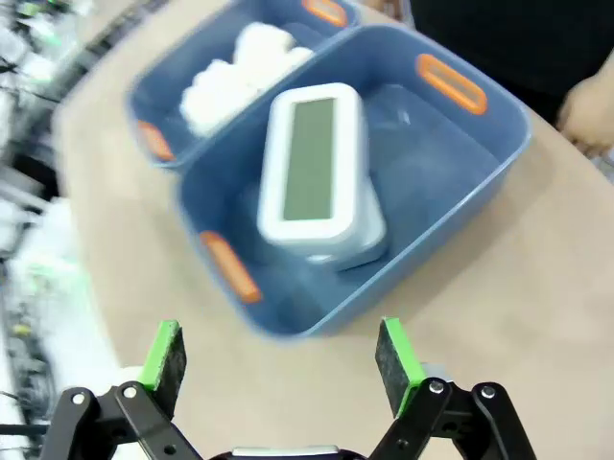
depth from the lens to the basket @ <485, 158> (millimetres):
304
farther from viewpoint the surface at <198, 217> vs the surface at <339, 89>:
surface at <198, 217>
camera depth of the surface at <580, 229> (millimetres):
262
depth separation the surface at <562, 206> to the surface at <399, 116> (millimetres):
75
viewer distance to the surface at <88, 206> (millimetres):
505
